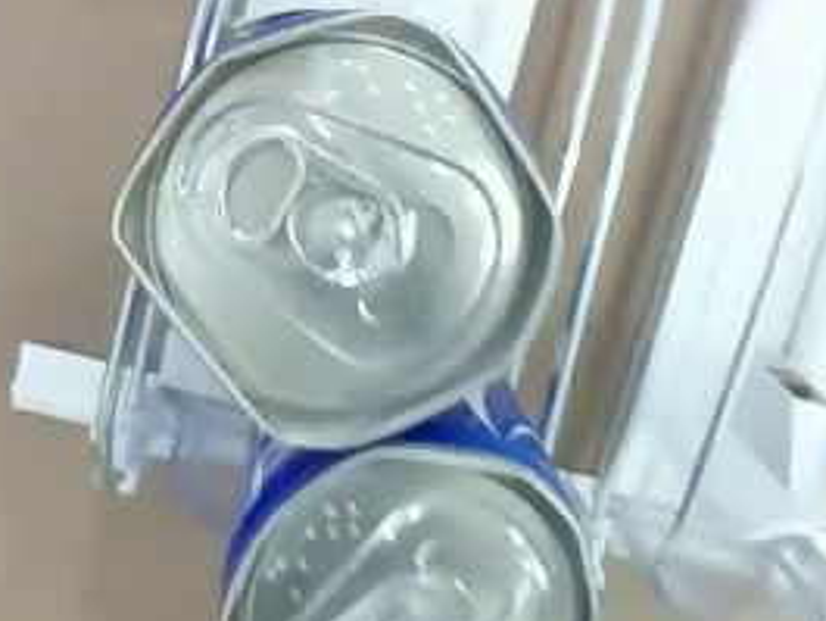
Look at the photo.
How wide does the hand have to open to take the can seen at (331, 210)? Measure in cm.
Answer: roughly 4.7 cm
